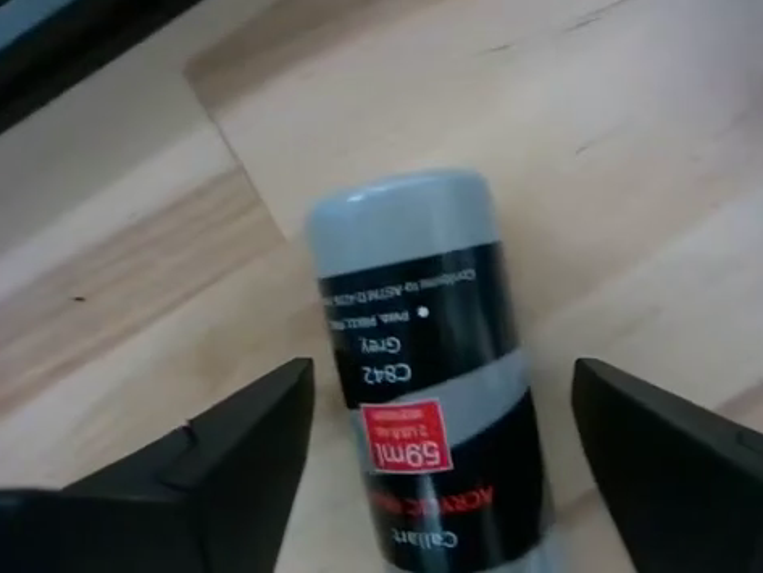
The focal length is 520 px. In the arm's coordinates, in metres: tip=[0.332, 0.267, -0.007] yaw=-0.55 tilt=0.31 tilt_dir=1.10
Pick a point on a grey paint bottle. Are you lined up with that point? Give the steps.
Grey paint bottle: pixel (428, 372)
Where the gripper would land: (448, 378)
Error right in the picture ≈ -0.004 m
Error up in the picture ≈ 0.007 m
Picture right, in the arm's axes = (cos(yaw), sin(yaw)) = (cos(-0.55), sin(-0.55)) = (0.853, -0.523)
Picture up, in the arm's axes = (-sin(yaw), cos(yaw)) = (0.523, 0.853)
Move = error right * picture right + error up * picture up = -0.004 * (0.853, -0.523) + 0.007 * (0.523, 0.853) = (0.000, 0.008) m
Goal = tip + move = (0.332, 0.267) + (0.000, 0.008) = (0.332, 0.275) m
Length of the move = sqrt(0.000^2 + 0.008^2) = 0.008 m
Lined up (within 0.02 m)? 0.008 < 0.02, so yes
